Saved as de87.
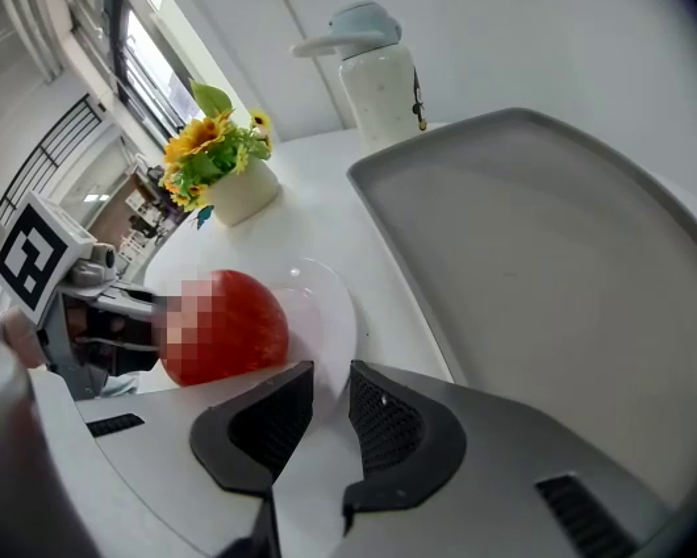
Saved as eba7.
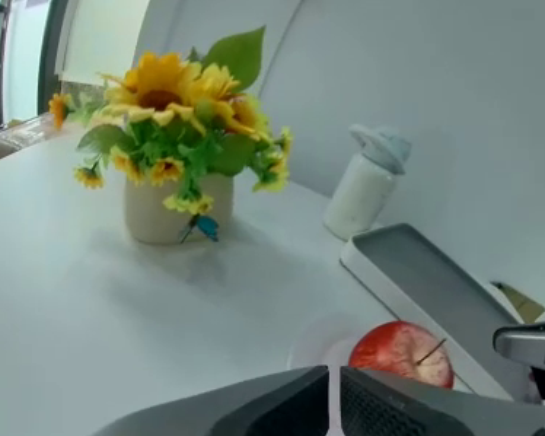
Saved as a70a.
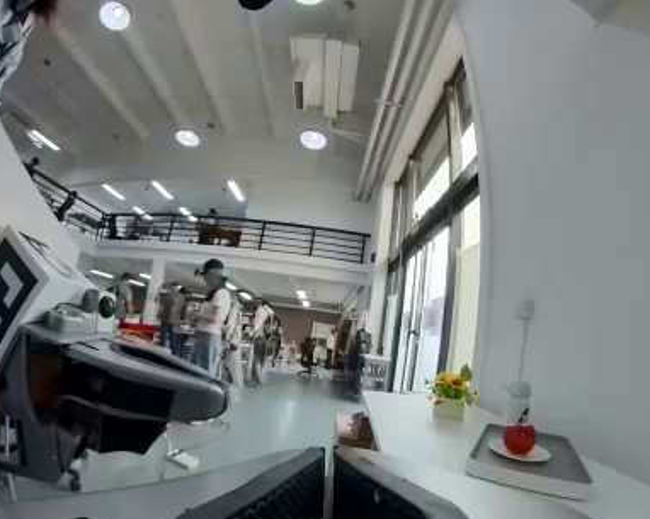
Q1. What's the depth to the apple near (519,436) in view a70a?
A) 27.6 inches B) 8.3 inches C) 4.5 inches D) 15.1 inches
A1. D)

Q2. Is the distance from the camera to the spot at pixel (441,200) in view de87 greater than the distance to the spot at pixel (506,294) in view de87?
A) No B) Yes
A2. B)

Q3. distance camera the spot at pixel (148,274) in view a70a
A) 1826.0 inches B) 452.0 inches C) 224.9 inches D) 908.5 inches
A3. C)

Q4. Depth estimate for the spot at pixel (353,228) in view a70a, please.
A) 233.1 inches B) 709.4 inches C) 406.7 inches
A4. A)

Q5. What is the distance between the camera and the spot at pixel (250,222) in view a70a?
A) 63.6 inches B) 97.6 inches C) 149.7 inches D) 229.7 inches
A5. D)

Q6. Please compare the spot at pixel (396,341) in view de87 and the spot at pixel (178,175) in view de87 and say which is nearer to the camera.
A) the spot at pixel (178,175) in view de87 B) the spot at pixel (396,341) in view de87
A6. B)

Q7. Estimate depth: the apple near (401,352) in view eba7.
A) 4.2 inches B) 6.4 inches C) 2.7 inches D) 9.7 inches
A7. A)

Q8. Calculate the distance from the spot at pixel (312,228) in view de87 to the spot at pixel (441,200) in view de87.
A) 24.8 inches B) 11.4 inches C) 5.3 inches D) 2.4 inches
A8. C)

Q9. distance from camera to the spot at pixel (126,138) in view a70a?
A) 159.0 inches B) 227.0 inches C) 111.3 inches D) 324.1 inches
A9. B)

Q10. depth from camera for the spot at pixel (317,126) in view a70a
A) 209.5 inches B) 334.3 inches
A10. A)

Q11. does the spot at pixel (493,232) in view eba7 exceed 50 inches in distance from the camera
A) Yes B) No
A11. B)

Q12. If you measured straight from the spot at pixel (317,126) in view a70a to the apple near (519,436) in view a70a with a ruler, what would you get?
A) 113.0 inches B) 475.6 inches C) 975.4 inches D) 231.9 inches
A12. D)

